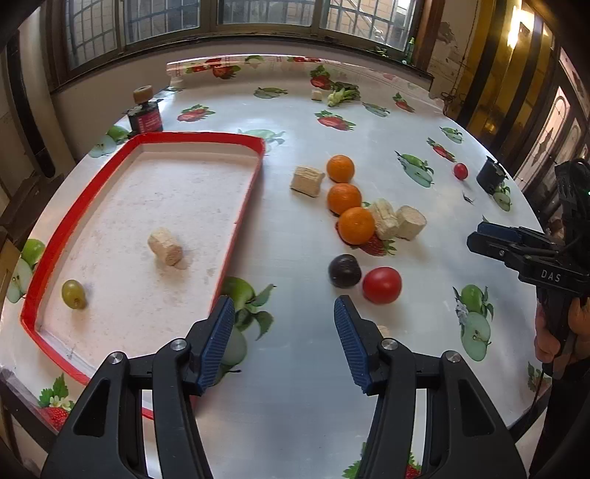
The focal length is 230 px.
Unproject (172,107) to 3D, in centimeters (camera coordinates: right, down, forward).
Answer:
(-24.5, -29.7, 39.3)

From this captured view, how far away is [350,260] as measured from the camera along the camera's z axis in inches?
7.00

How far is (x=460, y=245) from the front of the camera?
23.3 cm

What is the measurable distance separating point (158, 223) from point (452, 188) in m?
0.442

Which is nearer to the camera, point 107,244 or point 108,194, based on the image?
point 107,244

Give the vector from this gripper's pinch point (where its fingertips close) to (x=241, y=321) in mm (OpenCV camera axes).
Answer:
(-32, 26, 34)

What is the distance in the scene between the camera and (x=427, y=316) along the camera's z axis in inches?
6.94

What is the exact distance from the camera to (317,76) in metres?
0.508

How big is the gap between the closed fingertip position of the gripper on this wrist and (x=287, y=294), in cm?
5.1

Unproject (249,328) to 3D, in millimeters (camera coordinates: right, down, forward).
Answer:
(-25, 65, 162)

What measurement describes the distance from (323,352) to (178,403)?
0.129m

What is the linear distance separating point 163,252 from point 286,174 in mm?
169

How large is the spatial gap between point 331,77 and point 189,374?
70.1cm

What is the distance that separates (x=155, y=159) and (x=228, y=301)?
26.6 cm

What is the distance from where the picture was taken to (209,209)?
22.4cm

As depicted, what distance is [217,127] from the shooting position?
33.4 cm

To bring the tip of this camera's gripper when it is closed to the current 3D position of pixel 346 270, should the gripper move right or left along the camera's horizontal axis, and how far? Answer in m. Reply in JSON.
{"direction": "right", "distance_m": 0.050}

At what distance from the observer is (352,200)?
21.8 cm

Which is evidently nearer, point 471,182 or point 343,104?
point 471,182

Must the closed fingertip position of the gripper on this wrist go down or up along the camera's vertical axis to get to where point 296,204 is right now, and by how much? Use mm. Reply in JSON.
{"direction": "up", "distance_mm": 74}

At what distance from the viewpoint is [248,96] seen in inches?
17.04

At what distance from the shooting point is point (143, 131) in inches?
11.58

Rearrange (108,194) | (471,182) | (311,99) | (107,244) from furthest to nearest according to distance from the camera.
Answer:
(311,99)
(471,182)
(108,194)
(107,244)

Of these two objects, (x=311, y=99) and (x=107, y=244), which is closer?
(x=107, y=244)

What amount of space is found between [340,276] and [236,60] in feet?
1.770

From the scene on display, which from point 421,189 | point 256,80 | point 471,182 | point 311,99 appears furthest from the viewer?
point 256,80

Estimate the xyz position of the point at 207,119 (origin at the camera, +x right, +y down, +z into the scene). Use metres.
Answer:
(-0.137, -0.221, 0.352)
